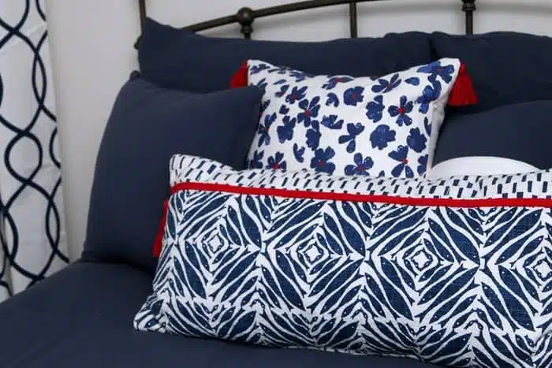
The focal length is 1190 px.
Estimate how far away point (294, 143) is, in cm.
224.7
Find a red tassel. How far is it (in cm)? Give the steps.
Pixel: (160, 232)
Opposite edges: (155, 257), (167, 201)
Span in pixels = √((167 − 155)² + (257 − 201)²) = 57 px
True span ≈ 10.6 cm
Distance = focal length × true span / span in pixels = 1190 × 10.6 / 57 = 221.3 cm
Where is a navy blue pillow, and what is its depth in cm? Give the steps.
Pixel: (308, 57)
Opposite edges: (138, 59), (431, 54)
Span in pixels = √((431 − 138)² + (59 − 54)²) = 293 px
True span ≈ 61.6 cm
Distance = focal length × true span / span in pixels = 1190 × 61.6 / 293 = 250.2 cm
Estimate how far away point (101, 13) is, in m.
2.914
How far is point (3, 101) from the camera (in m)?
2.687
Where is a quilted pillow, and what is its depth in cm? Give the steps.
Pixel: (351, 119)
Opposite edges: (259, 124), (442, 114)
Span in pixels = √((442 − 259)² + (124 − 114)²) = 183 px
True span ≈ 34.0 cm
Distance = focal length × true span / span in pixels = 1190 × 34.0 / 183 = 221.1 cm
